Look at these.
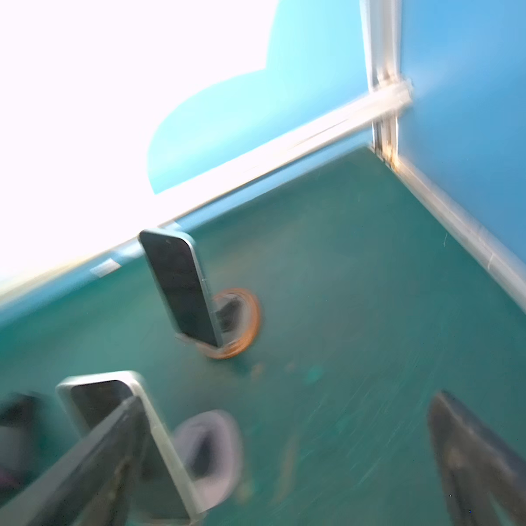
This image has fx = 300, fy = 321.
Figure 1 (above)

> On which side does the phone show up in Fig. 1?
Left.
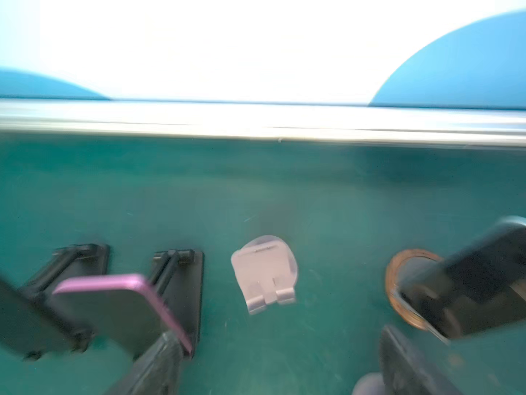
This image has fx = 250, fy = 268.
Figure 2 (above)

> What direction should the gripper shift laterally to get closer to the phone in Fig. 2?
Right.
